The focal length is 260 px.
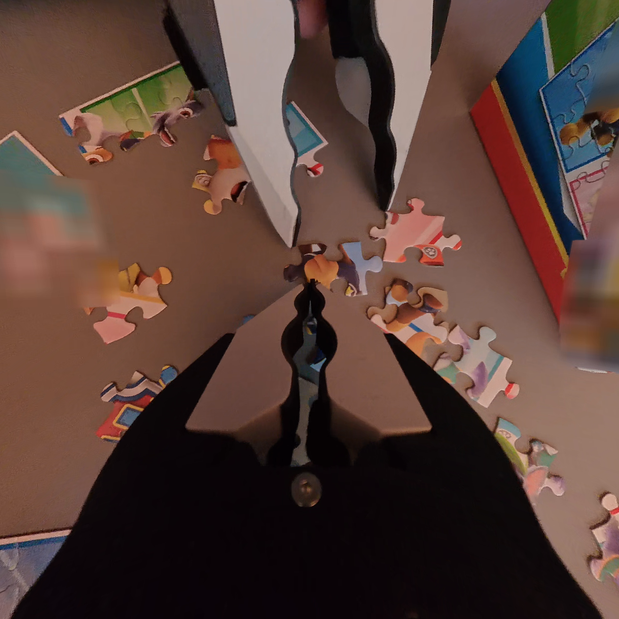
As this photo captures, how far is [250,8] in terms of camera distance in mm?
79

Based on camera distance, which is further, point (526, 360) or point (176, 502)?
point (526, 360)

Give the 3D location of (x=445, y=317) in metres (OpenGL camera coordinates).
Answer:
(0.083, -0.005, -0.158)

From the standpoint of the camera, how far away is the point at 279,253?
0.16m

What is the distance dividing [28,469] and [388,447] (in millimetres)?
191

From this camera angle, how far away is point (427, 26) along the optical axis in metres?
0.10

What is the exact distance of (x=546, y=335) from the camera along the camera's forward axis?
160 millimetres

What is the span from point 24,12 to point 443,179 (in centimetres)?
29.1

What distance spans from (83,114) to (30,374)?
0.520ft

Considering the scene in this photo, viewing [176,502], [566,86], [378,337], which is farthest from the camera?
[566,86]

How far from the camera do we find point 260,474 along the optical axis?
0.05 meters

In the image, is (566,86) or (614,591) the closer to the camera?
(566,86)

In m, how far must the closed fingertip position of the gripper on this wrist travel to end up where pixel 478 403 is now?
0.12

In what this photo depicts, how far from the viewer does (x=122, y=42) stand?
0.17 m

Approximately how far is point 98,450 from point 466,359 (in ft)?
0.70

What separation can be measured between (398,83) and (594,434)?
0.22 metres

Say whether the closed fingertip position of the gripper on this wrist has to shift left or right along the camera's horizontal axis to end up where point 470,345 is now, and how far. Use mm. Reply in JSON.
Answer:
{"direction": "right", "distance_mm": 97}

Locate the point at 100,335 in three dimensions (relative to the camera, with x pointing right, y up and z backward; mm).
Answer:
(-118, -15, -147)

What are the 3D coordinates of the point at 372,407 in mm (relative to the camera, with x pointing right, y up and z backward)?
(17, -26, -69)

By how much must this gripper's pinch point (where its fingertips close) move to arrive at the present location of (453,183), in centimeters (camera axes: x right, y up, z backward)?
(9.3, 6.7, -1.7)

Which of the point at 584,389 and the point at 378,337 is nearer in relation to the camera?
the point at 378,337

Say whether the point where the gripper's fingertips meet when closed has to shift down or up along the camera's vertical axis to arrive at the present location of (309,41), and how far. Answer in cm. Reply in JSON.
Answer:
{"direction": "up", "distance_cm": 16.7}

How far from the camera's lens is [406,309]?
157 millimetres

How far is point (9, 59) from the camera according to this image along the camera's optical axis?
0.16 meters

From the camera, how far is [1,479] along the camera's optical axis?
0.446 ft

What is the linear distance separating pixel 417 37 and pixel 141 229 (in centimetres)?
16.4

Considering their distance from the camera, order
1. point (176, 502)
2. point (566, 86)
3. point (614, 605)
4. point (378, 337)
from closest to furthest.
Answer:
point (176, 502), point (378, 337), point (566, 86), point (614, 605)
